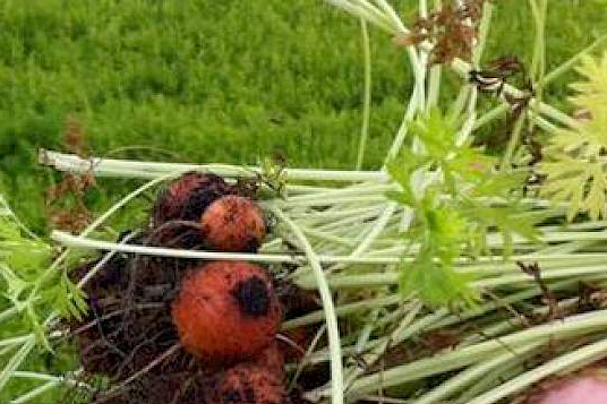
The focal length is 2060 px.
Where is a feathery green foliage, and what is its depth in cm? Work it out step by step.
Pixel: (453, 211)
Edges: (449, 303), (453, 127)
Apparent size = √((453 − 449)² + (303 − 127)²) = 176 px
Actual size ≈ 6.0 cm
Depth = focal length × actual size / apparent size = 2060 × 6.0 / 176 = 70.2 cm
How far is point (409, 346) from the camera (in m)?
0.79
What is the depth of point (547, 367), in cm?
76.6
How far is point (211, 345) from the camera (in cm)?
77.7
